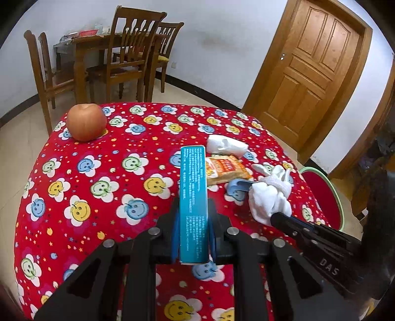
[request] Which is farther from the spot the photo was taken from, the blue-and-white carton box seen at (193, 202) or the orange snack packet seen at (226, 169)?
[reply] orange snack packet
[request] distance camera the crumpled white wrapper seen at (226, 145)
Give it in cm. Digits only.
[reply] 25.6
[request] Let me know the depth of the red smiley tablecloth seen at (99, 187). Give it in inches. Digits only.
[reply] 6.5
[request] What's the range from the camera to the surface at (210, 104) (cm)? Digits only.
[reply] 177.0
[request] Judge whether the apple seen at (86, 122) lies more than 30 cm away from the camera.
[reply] No.
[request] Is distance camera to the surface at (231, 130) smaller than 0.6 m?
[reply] Yes.
